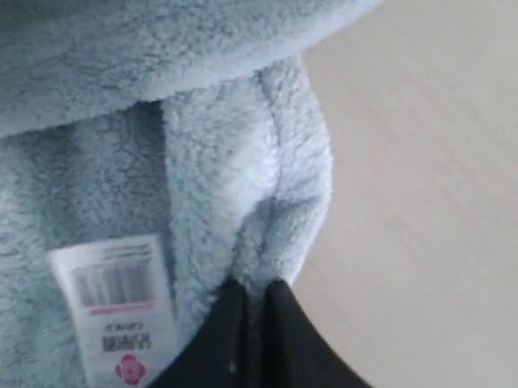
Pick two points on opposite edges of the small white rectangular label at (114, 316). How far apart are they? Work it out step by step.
Real size ≈ 2.9 cm
Edges: (74, 326), (171, 304)
Size in the image = sqrt((171 - 74)^2 + (326 - 304)^2) = 99 px
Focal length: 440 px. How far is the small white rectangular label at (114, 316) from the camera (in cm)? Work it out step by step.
Depth = focal length * real size / size in the image = 440 * 2.9 / 99 = 12.9 cm
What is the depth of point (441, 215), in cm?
13.1
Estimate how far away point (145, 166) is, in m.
0.124
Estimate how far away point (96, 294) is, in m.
0.126
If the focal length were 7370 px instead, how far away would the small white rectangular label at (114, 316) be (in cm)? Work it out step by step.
Depth = focal length * real size / size in the image = 7370 * 2.9 / 99 = 215.9 cm
